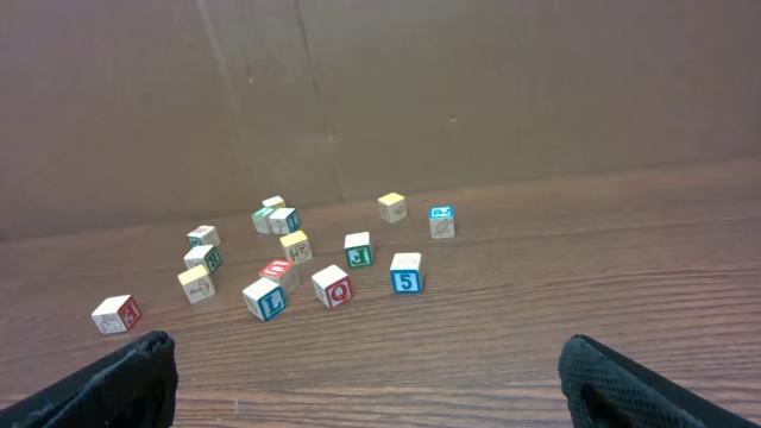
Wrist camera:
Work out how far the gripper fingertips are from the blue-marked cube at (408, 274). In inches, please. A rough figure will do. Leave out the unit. 12
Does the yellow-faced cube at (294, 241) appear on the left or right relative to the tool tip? left
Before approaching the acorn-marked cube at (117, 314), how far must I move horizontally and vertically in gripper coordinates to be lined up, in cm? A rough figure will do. 29 left, then 21 down
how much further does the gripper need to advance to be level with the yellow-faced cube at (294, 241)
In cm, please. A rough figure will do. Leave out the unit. 36
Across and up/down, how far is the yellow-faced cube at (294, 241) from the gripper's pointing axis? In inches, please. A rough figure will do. 4 left, then 7 down
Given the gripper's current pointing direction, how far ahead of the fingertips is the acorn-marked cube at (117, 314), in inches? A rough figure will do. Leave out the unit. 10
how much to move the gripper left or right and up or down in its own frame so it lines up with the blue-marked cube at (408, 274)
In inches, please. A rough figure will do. 1 right, then 6 down
